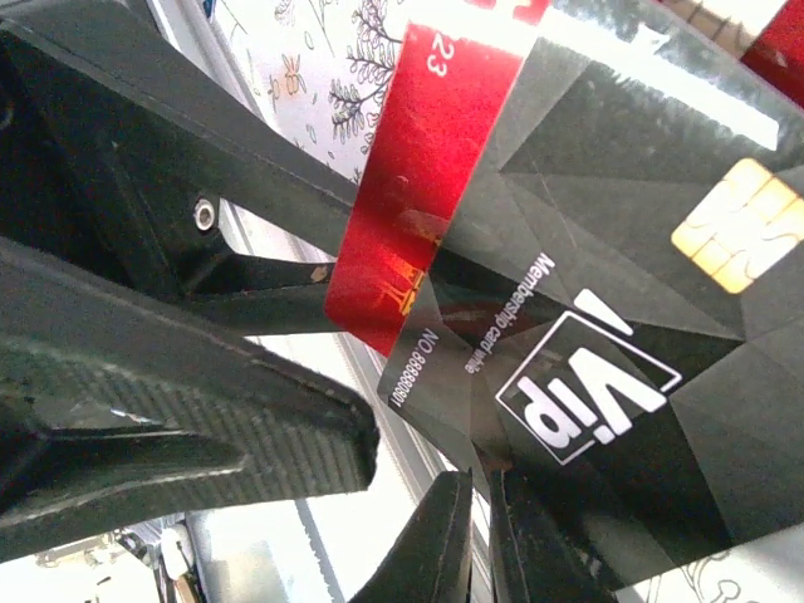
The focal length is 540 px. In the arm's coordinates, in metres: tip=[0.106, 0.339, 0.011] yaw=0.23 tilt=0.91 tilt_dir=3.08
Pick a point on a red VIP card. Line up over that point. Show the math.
Red VIP card: pixel (470, 38)
Where the gripper would land: (491, 497)
Gap right in the picture ≈ 0.017 m (measured parallel to the ground, though from here the point appears left of the landing spot)
Gap up in the picture ≈ 0.070 m
Picture right, in the arm's axes = (cos(yaw), sin(yaw)) = (cos(0.23), sin(0.23)) = (0.974, 0.228)
Picture up, in the arm's axes = (-sin(yaw), cos(yaw)) = (-0.228, 0.974)
Move = gap right · picture right + gap up · picture up = 0.017 · (0.974, 0.228) + 0.070 · (-0.228, 0.974) = (0.001, 0.072) m
New position = tip + move = (0.106, 0.339) + (0.001, 0.072) = (0.107, 0.411) m
Distance to move = √(0.001² + 0.072²) = 0.072 m
Lined up before the move (within 0.02 m)? 0.072 ≥ 0.02, so no
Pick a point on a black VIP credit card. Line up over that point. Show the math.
Black VIP credit card: pixel (704, 339)
Where the gripper would land: (491, 497)
Gap right in the picture ≈ 0.039 m
Gap up in the picture ≈ 0.038 m
Picture right, in the arm's axes = (cos(yaw), sin(yaw)) = (cos(0.23), sin(0.23)) = (0.974, 0.228)
Picture up, in the arm's axes = (-sin(yaw), cos(yaw)) = (-0.228, 0.974)
Move = gap right · picture right + gap up · picture up = 0.039 · (0.974, 0.228) + 0.038 · (-0.228, 0.974) = (0.029, 0.046) m
New position = tip + move = (0.106, 0.339) + (0.029, 0.046) = (0.135, 0.385) m
Distance to move = √(0.029² + 0.046²) = 0.054 m
Lined up before the move (within 0.02 m)? 0.054 ≥ 0.02, so no
